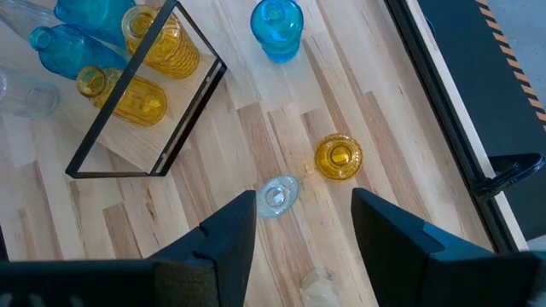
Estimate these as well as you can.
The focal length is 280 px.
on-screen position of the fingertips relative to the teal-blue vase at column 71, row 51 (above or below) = Below.
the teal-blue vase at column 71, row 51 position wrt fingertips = Left 26.2 centimetres, up 5.4 centimetres and forward 25.8 centimetres.
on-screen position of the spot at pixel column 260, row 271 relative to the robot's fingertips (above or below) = Below.
